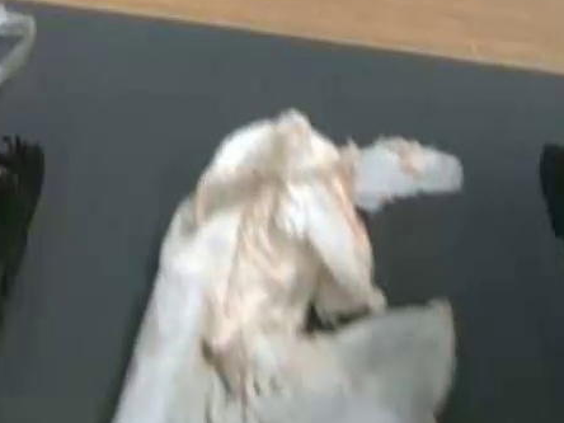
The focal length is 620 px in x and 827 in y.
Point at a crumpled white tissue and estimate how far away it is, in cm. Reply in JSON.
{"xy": [288, 355], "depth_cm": 13.5}
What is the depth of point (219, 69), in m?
0.211
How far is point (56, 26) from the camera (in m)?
0.219
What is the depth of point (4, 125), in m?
0.189
